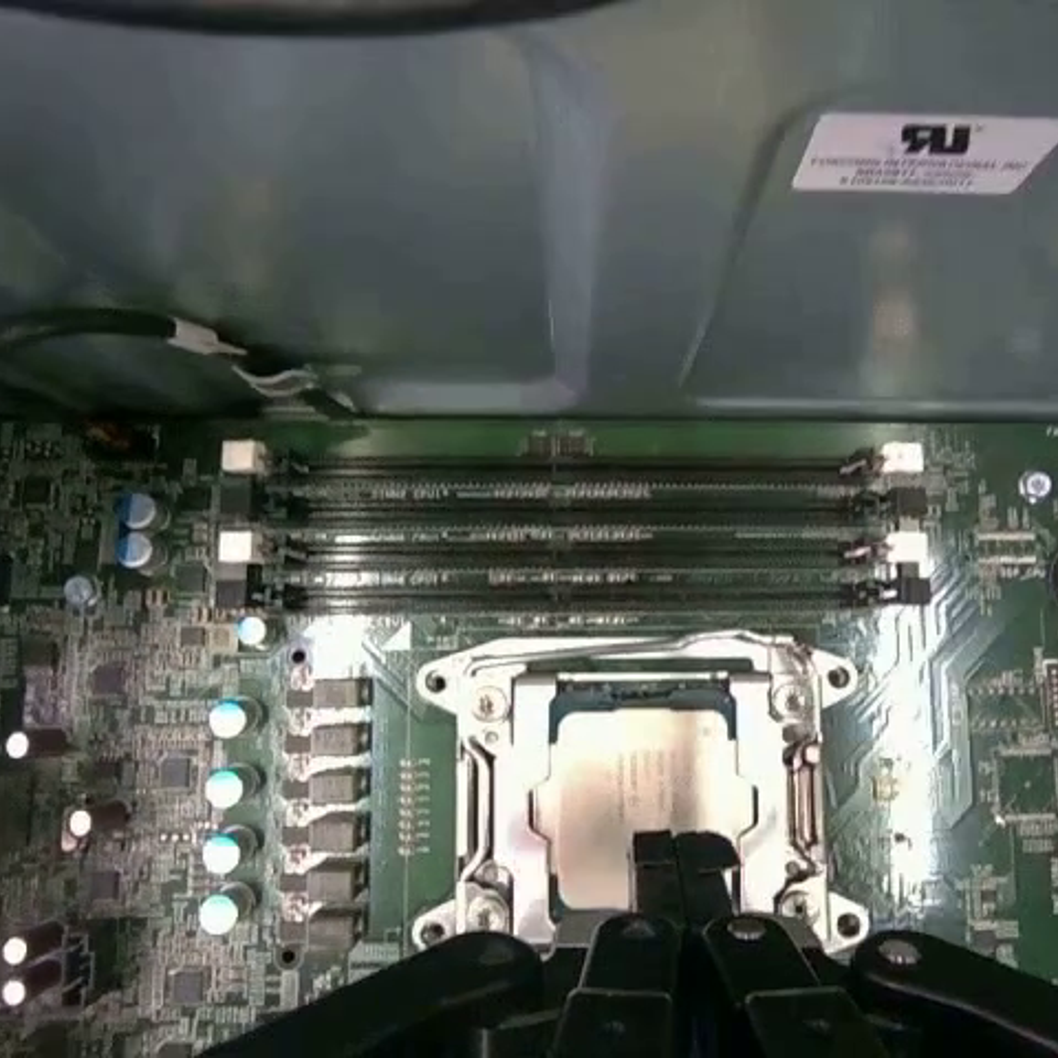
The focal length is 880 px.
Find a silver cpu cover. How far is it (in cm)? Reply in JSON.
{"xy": [594, 739], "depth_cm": 19.5}
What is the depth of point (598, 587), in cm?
20.6
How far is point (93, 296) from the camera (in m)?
0.15
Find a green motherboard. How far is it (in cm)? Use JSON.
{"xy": [1034, 803], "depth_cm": 20.7}
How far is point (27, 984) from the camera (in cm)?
17.9
